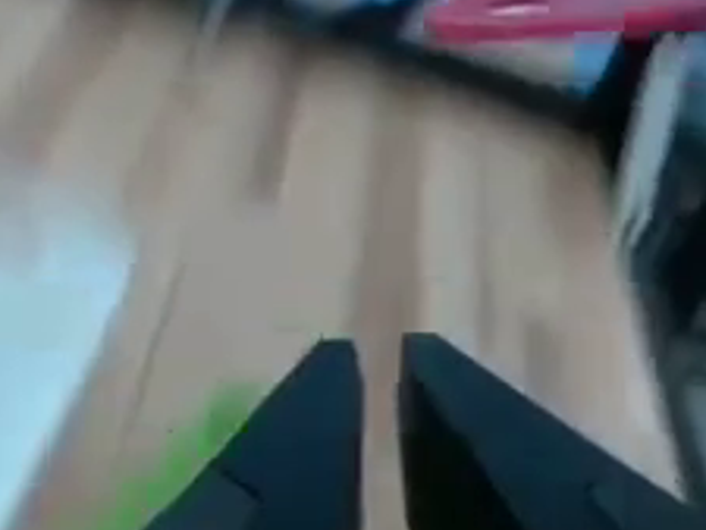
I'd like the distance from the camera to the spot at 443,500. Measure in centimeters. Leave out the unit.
8.6
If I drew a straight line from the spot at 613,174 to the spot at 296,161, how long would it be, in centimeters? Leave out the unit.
27.7
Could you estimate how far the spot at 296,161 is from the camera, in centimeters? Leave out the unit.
66.8
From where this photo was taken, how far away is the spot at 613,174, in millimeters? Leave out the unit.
807
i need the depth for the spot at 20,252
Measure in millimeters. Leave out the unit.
500
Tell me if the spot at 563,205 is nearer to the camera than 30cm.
no
